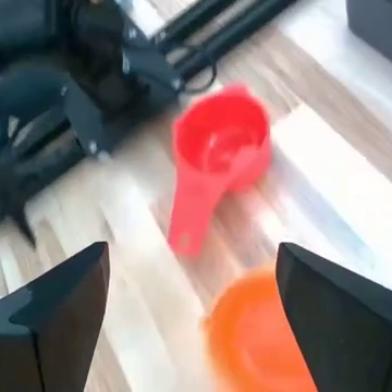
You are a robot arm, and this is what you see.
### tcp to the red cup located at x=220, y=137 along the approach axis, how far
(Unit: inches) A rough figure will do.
9 inches

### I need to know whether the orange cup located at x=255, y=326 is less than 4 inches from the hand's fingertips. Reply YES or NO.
NO

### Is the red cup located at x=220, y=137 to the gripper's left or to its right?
right

